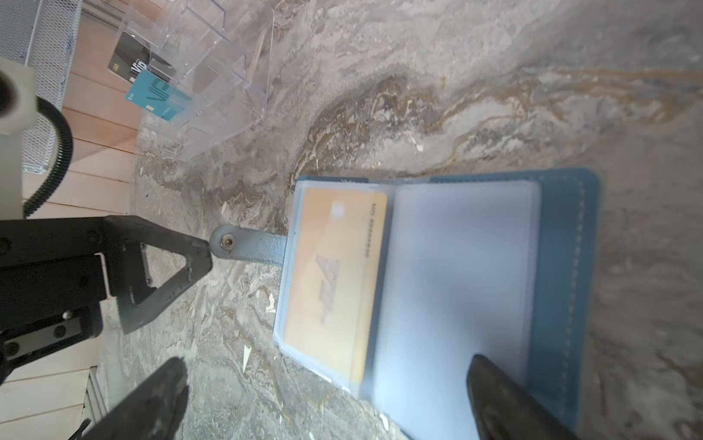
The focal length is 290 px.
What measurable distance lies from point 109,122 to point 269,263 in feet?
2.25

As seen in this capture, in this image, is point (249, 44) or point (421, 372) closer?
point (421, 372)

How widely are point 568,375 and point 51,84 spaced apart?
75.7 cm

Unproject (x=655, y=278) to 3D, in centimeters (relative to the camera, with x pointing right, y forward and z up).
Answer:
(8.7, 9.4, -1.5)

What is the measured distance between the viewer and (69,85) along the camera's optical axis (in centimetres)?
55.1

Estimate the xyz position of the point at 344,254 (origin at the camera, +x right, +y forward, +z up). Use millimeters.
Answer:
(-5, 152, -16)

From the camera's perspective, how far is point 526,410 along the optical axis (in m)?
0.08

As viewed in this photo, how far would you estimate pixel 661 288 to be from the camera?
9.3 centimetres

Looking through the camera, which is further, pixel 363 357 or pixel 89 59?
pixel 89 59

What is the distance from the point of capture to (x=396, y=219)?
0.14m

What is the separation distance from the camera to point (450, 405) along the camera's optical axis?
11.4cm

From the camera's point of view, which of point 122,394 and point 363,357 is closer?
point 363,357

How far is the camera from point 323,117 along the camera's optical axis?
0.20 m

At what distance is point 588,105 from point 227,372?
10.79 inches

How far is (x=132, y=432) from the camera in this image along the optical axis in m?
0.07

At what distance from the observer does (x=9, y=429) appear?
1.684 feet

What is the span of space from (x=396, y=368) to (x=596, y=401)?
0.06 meters

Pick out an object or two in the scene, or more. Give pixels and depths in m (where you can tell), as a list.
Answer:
- teal credit card (158, 97): 0.308 m
- gold credit card (334, 276): 0.154 m
- clear acrylic rack (208, 43)
